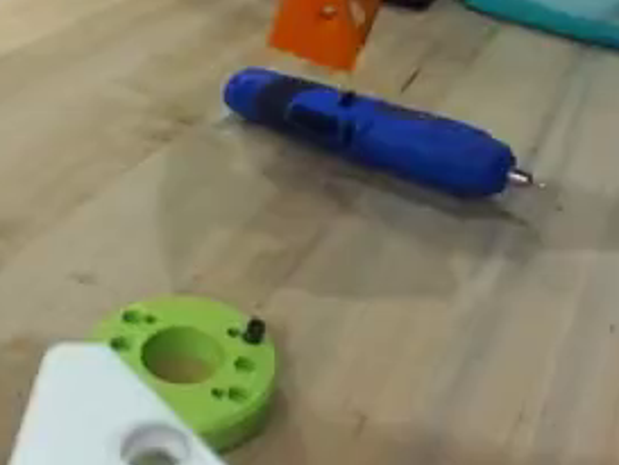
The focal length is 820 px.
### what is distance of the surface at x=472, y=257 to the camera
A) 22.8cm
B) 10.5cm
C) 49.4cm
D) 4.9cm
C

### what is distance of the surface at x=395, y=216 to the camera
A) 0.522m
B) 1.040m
A

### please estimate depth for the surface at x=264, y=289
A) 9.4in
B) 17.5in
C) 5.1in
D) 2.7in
B

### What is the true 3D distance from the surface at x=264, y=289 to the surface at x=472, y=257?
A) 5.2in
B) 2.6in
A

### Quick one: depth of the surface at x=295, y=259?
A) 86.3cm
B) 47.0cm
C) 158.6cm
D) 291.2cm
B

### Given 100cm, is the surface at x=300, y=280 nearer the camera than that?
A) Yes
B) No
A

